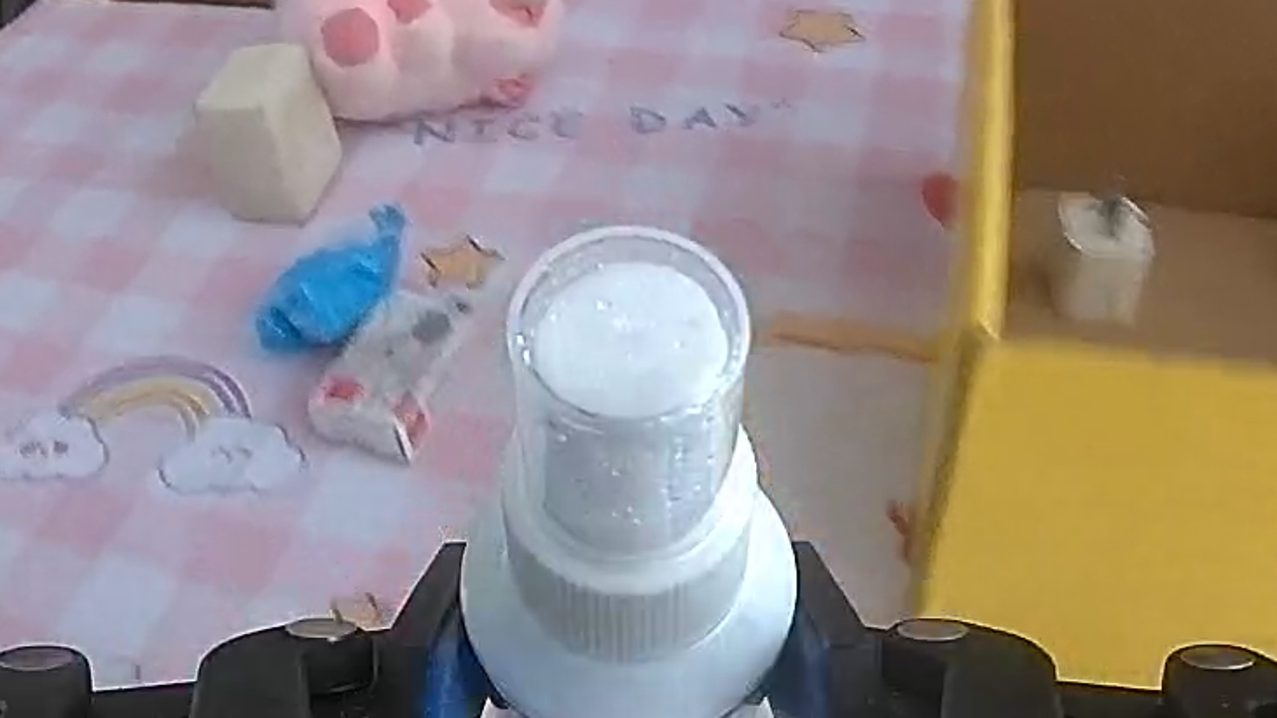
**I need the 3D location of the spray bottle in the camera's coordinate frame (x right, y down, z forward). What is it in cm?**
(0.1, 1.6, 8.8)

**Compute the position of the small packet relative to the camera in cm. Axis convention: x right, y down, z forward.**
(-6.5, 3.4, 38.1)

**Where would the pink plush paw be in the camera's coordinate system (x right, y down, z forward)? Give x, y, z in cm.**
(-6.7, -9.1, 46.6)

